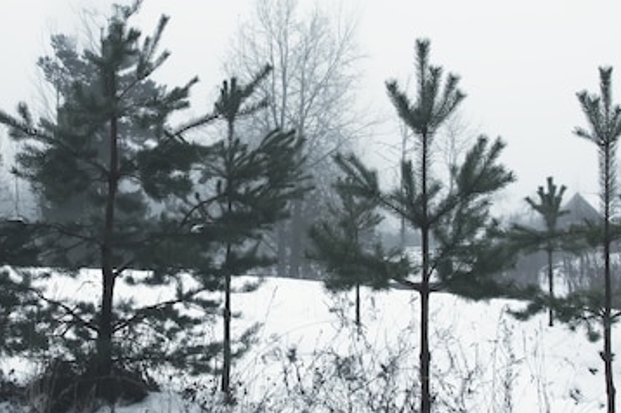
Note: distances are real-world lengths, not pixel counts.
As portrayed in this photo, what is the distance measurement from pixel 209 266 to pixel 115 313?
1.20 metres

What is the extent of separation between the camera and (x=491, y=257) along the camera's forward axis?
547 centimetres

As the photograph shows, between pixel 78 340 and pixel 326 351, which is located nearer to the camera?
pixel 78 340

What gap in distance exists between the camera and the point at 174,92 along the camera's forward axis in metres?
5.78

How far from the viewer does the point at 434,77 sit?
562 centimetres

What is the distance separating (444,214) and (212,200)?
2407 mm

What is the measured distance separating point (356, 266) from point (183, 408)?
243cm

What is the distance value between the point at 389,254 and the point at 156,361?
2.68 metres

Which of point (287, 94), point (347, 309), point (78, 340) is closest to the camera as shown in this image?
point (78, 340)

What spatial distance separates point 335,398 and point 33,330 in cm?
374

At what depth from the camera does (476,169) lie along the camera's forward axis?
18.0ft

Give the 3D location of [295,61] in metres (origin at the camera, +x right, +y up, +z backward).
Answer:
(-0.66, 6.09, -22.82)

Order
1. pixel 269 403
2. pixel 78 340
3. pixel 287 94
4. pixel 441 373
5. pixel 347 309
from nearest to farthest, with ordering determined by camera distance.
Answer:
pixel 78 340 → pixel 269 403 → pixel 441 373 → pixel 347 309 → pixel 287 94

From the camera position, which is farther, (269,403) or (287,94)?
(287,94)

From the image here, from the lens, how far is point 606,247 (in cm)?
547

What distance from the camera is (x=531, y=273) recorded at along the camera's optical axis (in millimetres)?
32289

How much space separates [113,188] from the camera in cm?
569

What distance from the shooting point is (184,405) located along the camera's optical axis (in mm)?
5946

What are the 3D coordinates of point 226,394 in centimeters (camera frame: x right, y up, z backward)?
(-101, -221, -646)

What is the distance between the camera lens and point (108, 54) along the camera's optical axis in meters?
5.53

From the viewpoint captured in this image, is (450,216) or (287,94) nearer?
(450,216)

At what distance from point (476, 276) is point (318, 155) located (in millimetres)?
18232

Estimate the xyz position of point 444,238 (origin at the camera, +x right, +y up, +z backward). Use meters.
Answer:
(1.30, -0.31, -5.68)
